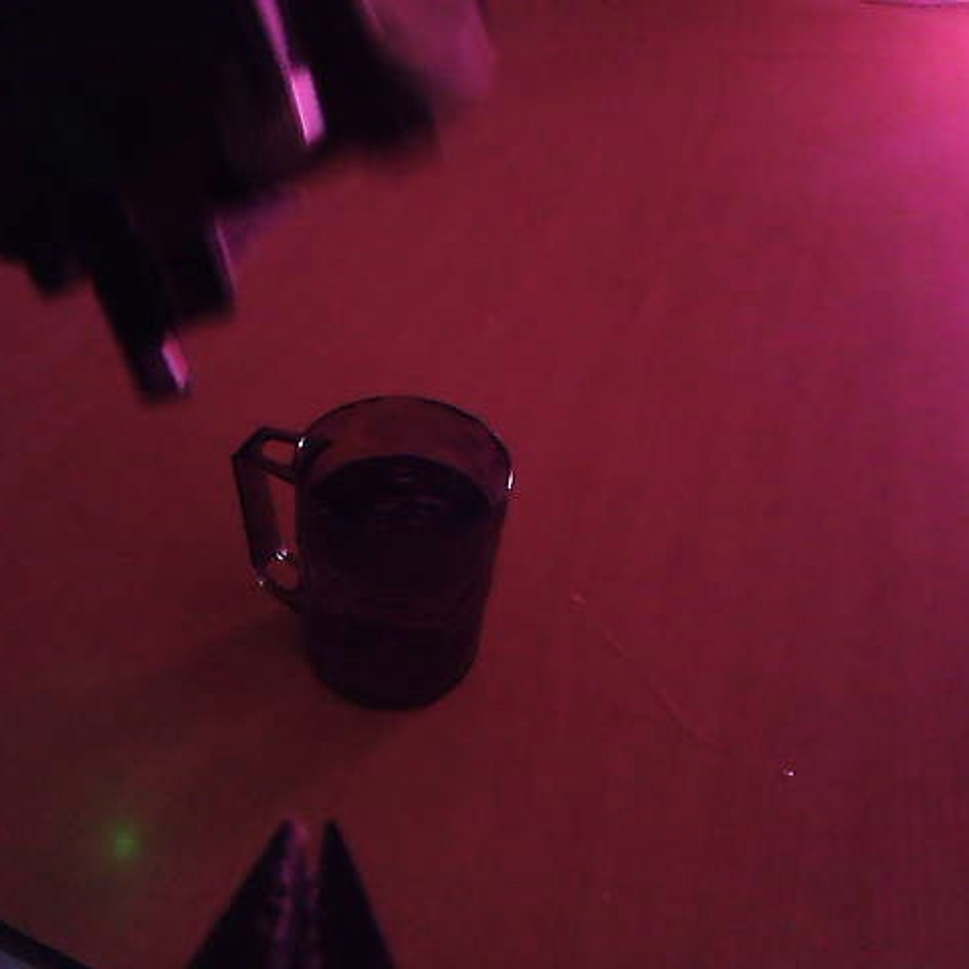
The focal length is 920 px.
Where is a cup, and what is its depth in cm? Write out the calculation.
Position in the image: (404, 479)
Edges: (360, 400), (416, 705)
Span in pixels = √((416 − 360)² + (705 − 400)²) = 310 px
Real span ≈ 12.1 cm
Depth = focal length × real span ÷ span in pixels = 920 × 12.1 ÷ 310 = 35.9 cm
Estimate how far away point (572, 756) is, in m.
0.349
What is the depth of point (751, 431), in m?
0.497
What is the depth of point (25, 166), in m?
0.249
